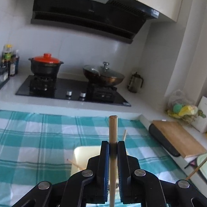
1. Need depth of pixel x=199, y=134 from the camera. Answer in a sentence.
The distance between the lens and pixel x=199, y=134 is 812 mm.
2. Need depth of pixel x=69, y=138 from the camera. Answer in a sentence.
The distance between the lens and pixel x=69, y=138 is 580 mm.
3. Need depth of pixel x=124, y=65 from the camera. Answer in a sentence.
The distance between the lens and pixel x=124, y=65 is 1321 mm.
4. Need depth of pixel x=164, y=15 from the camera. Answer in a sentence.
The distance between the lens and pixel x=164, y=15 is 824 mm.
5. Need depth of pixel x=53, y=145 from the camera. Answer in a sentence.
The distance between the lens and pixel x=53, y=145 is 517 mm.
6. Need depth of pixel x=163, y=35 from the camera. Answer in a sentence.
The distance between the lens and pixel x=163, y=35 is 1020 mm.
